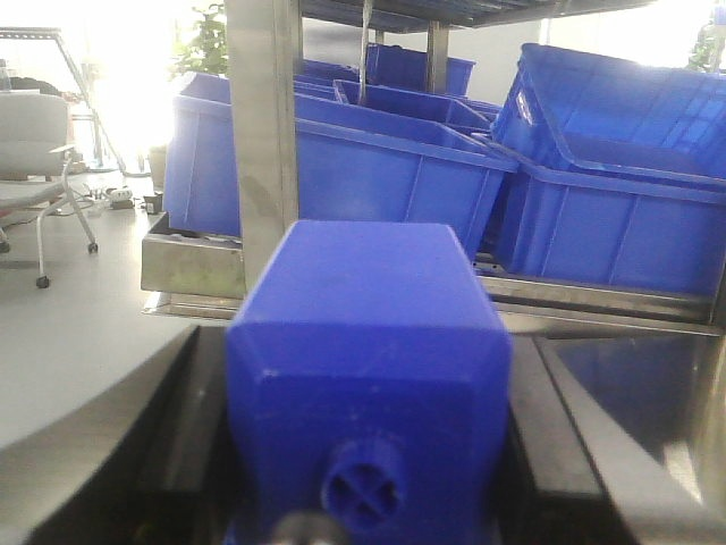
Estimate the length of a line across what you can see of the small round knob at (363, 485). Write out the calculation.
True size ≈ 1.2 cm
Endpoints: (321, 490), (404, 482)
Size in pixels = √((404 - 321)² + (490 - 482)²) = 83 px
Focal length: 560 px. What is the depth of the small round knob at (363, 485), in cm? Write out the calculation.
Distance = focal length · true size / size in pixels = 560 · 1.2 / 83 = 8.1 cm
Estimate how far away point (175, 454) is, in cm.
7.8
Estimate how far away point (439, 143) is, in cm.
92.8
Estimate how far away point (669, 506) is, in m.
0.07
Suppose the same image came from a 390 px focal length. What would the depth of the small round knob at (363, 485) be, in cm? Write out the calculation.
Distance = focal length · true size / size in pixels = 390 · 1.2 / 83 = 5.6 cm
